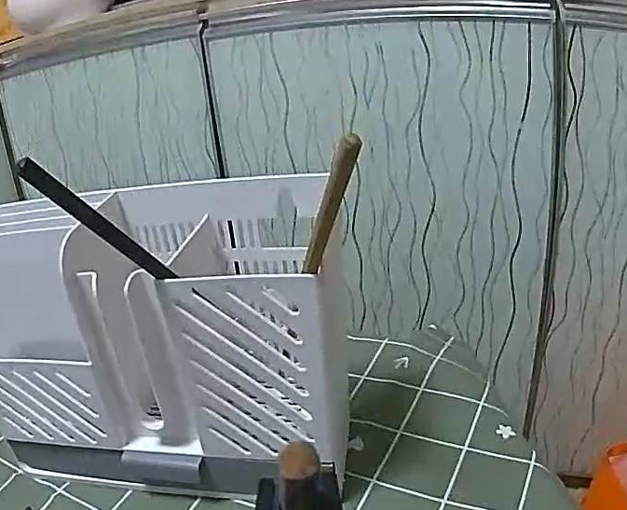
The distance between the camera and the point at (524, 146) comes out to 63.8 centimetres.
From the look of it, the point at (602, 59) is 55.0 centimetres from the camera.
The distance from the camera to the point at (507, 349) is 75.0 centimetres.
